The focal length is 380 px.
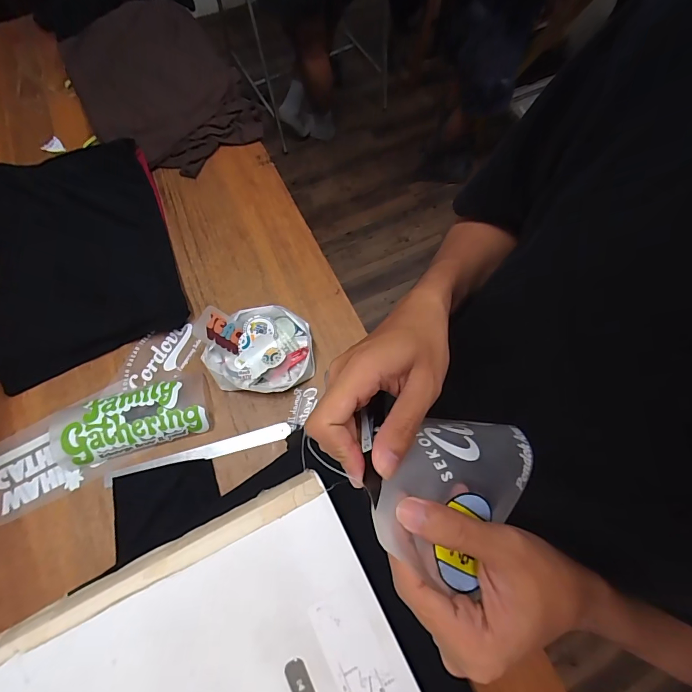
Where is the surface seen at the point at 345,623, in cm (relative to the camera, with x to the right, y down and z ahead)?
(-0.2, 33.8, 48.0)

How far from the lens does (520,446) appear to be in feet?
0.911

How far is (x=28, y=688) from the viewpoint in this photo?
43.3cm

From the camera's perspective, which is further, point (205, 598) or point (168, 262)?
point (168, 262)

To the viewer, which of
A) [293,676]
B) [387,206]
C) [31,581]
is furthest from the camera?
[387,206]

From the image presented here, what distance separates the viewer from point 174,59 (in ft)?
2.941

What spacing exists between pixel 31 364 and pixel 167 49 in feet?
2.595

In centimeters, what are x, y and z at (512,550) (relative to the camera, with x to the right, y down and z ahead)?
(8.6, 10.5, 20.4)

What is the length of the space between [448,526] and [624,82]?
0.984ft

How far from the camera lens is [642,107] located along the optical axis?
0.271 metres

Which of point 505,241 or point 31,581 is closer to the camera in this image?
point 505,241

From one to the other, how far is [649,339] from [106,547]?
806 mm

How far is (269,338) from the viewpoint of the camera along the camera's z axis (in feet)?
2.401

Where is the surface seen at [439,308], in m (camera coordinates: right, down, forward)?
(0.065, -0.027, 0.269)

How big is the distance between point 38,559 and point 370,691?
56.6 centimetres

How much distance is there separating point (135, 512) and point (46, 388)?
294 millimetres

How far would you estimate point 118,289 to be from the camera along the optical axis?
73.6 cm

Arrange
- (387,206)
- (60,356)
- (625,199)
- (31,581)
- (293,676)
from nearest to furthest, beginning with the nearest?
1. (625,199)
2. (293,676)
3. (31,581)
4. (60,356)
5. (387,206)

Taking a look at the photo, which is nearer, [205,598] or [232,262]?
[205,598]

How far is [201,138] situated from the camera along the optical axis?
0.863 metres

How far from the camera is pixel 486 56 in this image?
123.9 cm

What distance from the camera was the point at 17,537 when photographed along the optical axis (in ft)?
2.087

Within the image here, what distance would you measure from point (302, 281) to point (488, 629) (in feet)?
2.281
